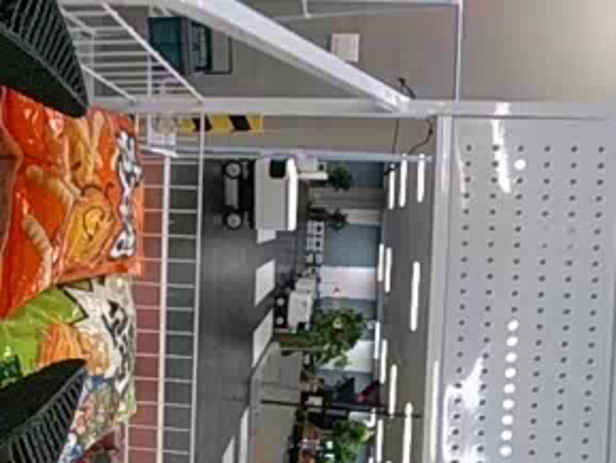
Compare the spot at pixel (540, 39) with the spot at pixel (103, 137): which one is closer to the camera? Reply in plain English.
Of the two, the spot at pixel (540, 39) and the spot at pixel (103, 137), the one nearest the camera is the spot at pixel (103, 137).
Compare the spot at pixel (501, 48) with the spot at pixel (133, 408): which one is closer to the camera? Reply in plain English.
Of the two, the spot at pixel (501, 48) and the spot at pixel (133, 408), the one nearest the camera is the spot at pixel (133, 408).
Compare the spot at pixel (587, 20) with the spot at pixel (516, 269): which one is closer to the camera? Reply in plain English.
Of the two, the spot at pixel (587, 20) and the spot at pixel (516, 269), the one nearest the camera is the spot at pixel (516, 269).
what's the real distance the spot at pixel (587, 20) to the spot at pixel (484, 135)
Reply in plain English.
The Euclidean distance from the spot at pixel (587, 20) to the spot at pixel (484, 135) measures 199.8cm.
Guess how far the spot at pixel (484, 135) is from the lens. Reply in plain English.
The spot at pixel (484, 135) lies at roughly 50.2cm from the camera.
